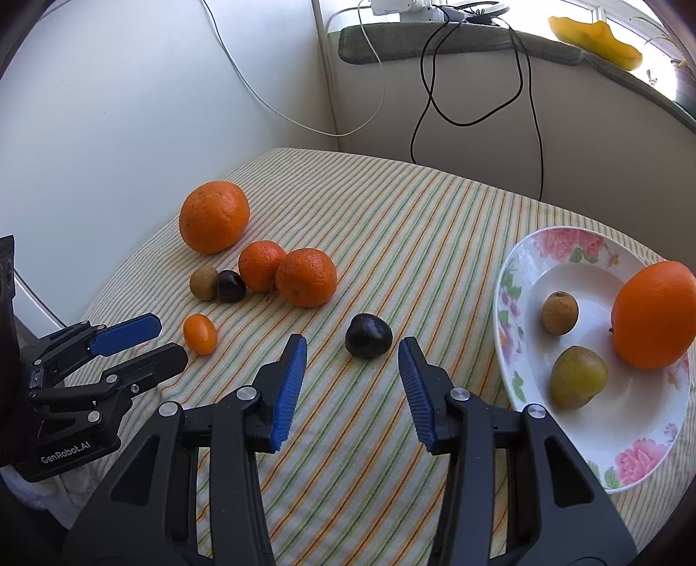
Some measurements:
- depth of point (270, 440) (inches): 2.4
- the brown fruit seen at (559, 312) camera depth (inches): 4.5
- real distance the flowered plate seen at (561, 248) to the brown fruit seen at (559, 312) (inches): 2.2
